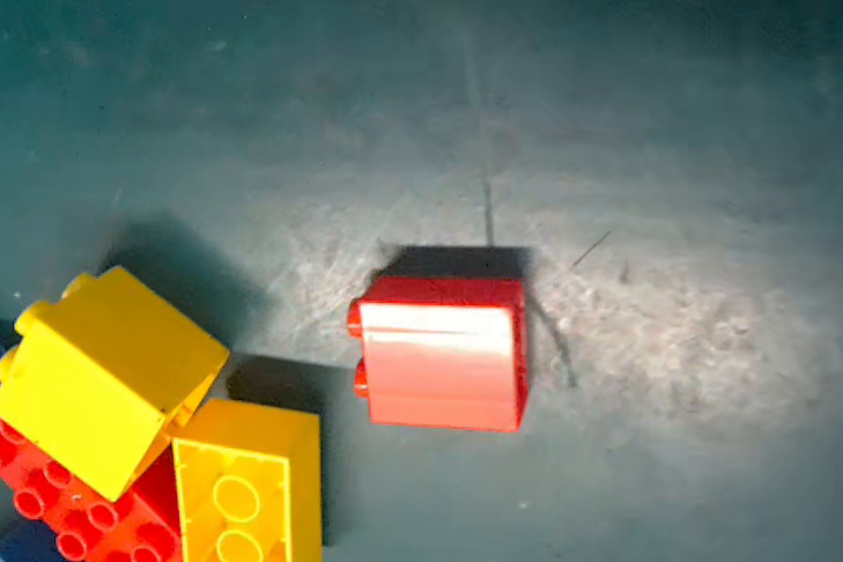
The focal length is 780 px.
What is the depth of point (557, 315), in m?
0.196
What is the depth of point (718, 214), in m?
0.182
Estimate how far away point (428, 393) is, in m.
0.192
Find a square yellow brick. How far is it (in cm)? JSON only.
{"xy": [243, 453], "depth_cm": 19.7}
